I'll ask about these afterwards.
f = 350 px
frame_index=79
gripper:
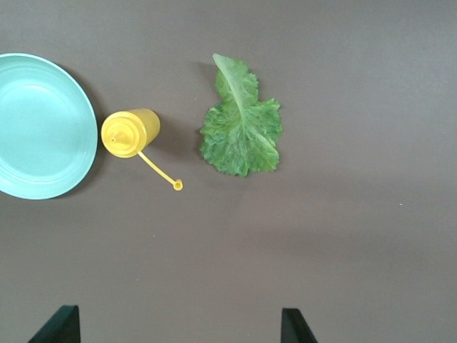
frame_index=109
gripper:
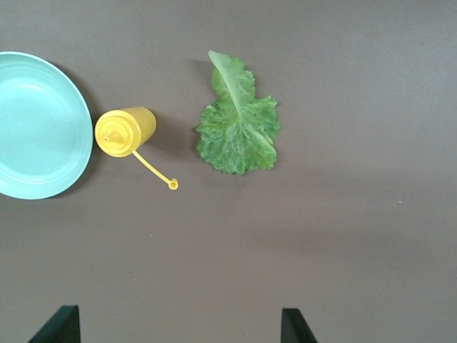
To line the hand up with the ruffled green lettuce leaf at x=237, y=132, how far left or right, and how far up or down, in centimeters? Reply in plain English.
The alignment correction needed for the ruffled green lettuce leaf at x=237, y=132 in the gripper's frame is 6 cm right and 10 cm up.
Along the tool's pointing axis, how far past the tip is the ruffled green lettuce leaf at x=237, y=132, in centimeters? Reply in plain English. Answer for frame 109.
The gripper's remaining advance to be level with the ruffled green lettuce leaf at x=237, y=132 is 32 cm.
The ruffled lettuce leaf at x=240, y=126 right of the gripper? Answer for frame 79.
yes
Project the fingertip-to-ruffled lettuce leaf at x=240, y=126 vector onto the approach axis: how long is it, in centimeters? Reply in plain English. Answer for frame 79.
The fingertips would draw level with the ruffled lettuce leaf at x=240, y=126 after a forward move of 32 cm.
